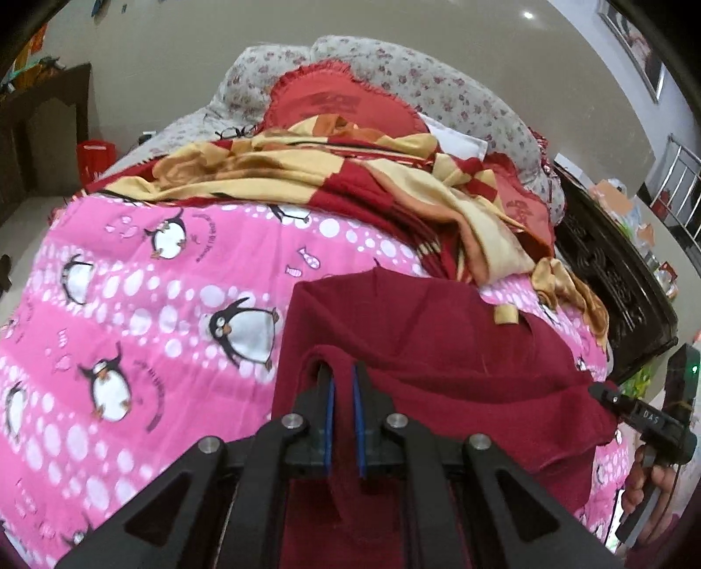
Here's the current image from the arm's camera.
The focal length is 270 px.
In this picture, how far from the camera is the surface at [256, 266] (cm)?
~20.0 centimeters.
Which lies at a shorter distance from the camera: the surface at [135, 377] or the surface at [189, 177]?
The surface at [135, 377].
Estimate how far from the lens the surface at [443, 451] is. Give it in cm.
~7.0 centimeters.
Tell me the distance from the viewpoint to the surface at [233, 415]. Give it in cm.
~16.0 centimeters.
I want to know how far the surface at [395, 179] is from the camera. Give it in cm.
~30.1 centimeters.
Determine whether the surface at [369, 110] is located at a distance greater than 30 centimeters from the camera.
Yes.
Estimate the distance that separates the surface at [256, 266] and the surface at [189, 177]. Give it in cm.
~18.6 centimeters.
